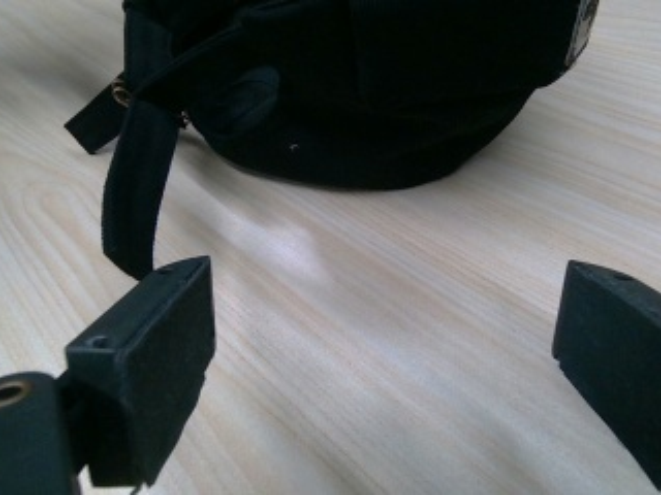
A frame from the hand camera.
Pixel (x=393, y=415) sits 12.2 cm from the camera.
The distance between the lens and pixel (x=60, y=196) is 20.0 cm.
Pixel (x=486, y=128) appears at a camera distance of 15.7 cm.
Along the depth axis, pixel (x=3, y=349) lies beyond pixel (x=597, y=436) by 3.8 cm.
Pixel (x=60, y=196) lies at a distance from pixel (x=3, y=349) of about 7.5 cm.
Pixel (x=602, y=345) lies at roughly 8.1 cm from the camera.
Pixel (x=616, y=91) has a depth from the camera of 20.7 cm.
